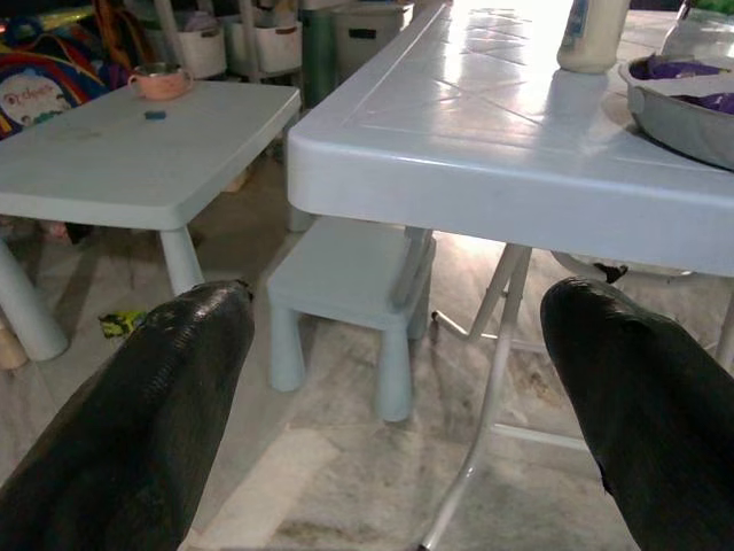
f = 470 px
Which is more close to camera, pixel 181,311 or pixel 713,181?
Pixel 181,311.
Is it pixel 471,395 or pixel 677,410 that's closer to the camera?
Pixel 677,410.
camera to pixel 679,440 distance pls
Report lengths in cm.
6.1 cm.
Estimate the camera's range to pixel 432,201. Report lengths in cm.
24.9 cm.
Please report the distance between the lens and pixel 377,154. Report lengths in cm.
24.7 cm.
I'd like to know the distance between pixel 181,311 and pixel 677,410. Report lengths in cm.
7.5 cm.
